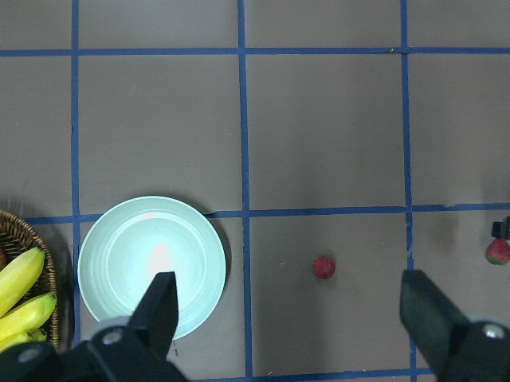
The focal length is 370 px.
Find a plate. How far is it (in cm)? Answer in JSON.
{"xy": [149, 235], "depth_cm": 51.6}
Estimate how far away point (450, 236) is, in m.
0.543
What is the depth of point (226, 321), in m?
0.523
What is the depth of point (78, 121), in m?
0.519
